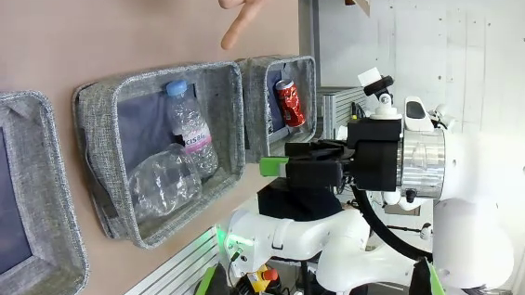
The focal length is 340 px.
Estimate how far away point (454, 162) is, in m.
0.350
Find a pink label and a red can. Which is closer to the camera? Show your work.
Pink label: pixel (197, 139), depth ≈ 52.1 cm
Red can: pixel (285, 88), depth ≈ 82.9 cm
Comparison: 52.1 < 82.9
Answer: pink label
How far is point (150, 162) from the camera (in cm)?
47.2
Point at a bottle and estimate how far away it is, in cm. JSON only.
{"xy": [189, 123], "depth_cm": 50.6}
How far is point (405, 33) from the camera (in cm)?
311.7
